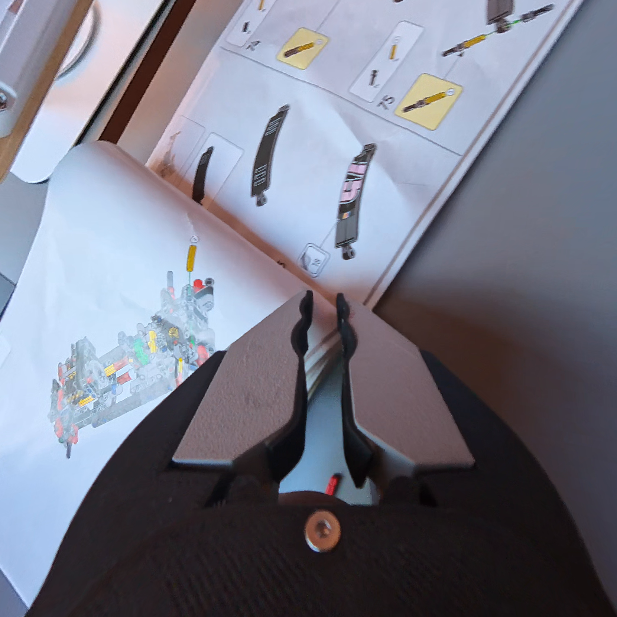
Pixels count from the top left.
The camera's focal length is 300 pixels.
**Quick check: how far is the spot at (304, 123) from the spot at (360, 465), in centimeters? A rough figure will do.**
My estimate is 19 centimeters.

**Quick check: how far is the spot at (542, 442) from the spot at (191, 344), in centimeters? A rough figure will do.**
My estimate is 18 centimeters.

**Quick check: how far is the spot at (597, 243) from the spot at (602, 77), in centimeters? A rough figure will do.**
My estimate is 9 centimeters.

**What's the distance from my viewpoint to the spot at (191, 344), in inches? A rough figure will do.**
6 inches.

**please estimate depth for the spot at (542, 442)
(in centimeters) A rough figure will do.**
Looks like 13 centimeters.

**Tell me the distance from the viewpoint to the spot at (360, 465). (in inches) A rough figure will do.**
I'd say 3 inches.

